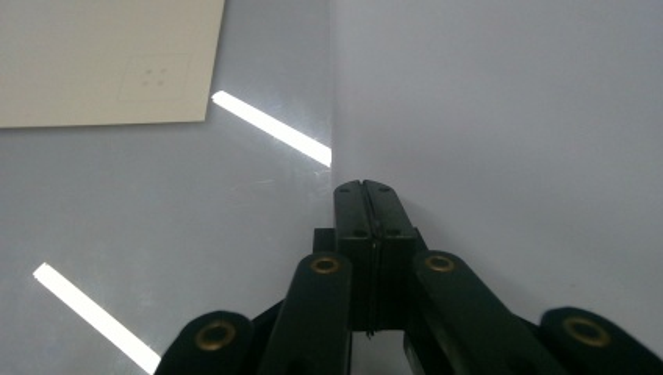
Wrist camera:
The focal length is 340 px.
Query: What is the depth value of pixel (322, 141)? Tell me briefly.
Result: Approximately 15.1 centimeters.
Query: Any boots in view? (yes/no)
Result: No
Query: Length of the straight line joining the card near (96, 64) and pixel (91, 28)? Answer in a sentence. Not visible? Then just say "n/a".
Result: My estimate is 2.6 centimeters.
